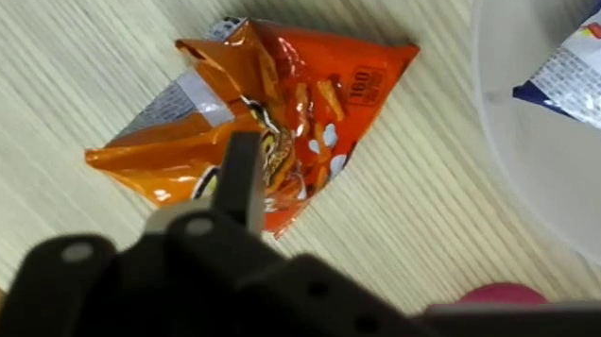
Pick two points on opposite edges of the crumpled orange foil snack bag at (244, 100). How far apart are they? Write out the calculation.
Real size: about 7.6 cm
Edges: (188, 64), (345, 165)
Size in the image = sqrt((345 - 188)^2 + (165 - 64)^2) = 187 px
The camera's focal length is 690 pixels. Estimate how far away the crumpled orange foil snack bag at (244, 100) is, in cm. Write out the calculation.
Distance from the camera = focal length * real size / size in the image = 690 * 7.6 / 187 = 28.0 cm
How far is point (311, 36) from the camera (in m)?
0.270
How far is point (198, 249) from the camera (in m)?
0.110
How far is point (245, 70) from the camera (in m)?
0.252
